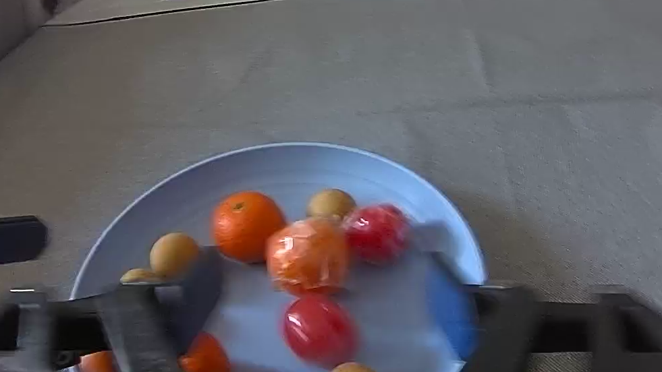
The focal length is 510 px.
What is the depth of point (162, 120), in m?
0.379
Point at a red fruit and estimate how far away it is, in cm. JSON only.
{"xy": [318, 329], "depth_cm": 20.1}
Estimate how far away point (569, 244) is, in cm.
23.9
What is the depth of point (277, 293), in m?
0.240
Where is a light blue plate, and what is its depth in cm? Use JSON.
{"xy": [404, 347], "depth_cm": 20.7}
